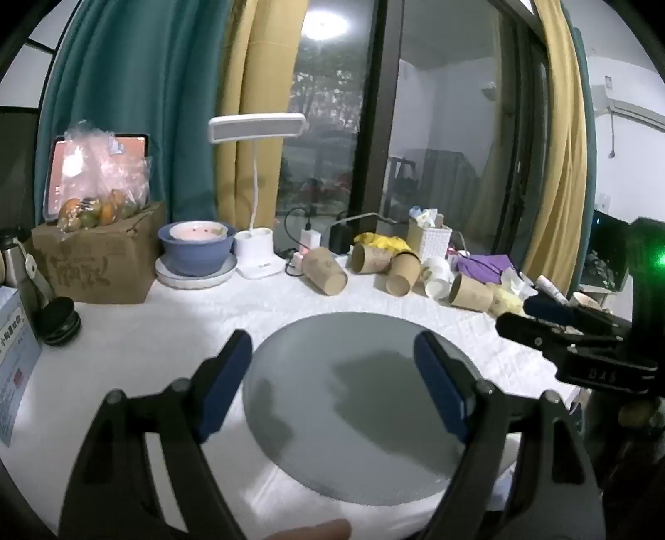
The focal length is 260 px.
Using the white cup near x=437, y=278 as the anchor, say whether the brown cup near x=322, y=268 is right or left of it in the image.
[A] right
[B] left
B
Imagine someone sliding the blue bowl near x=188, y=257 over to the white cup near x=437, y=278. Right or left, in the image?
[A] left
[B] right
B
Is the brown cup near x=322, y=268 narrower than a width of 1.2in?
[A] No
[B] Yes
A
